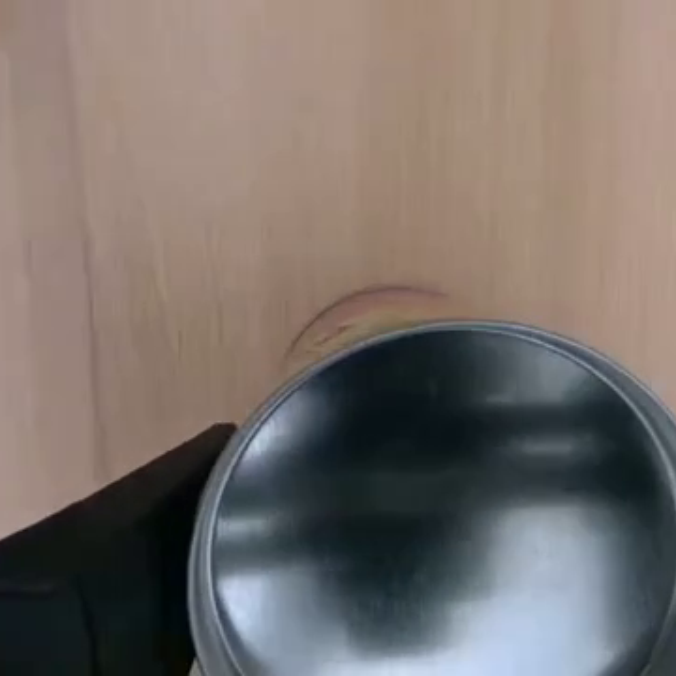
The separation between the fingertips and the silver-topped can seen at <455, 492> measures 25 mm.
